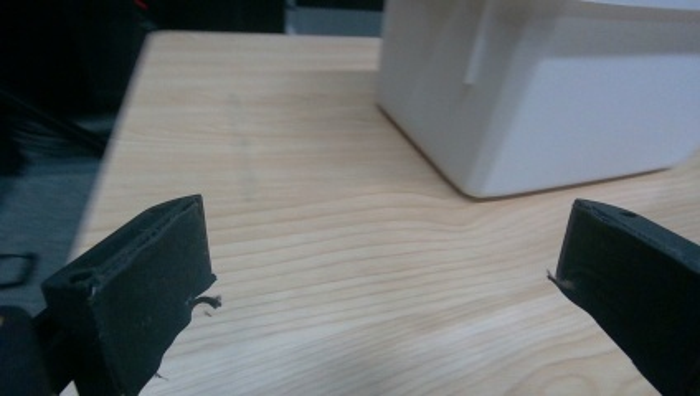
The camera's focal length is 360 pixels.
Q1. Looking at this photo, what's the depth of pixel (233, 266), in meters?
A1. 0.168 m

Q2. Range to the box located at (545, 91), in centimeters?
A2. 18.1 cm

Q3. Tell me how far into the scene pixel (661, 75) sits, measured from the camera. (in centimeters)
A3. 20.1 cm

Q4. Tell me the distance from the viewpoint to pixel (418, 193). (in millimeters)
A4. 228 mm

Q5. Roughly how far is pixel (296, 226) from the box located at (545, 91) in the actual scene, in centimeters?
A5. 14.6 cm

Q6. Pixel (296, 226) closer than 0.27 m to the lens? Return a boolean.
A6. True

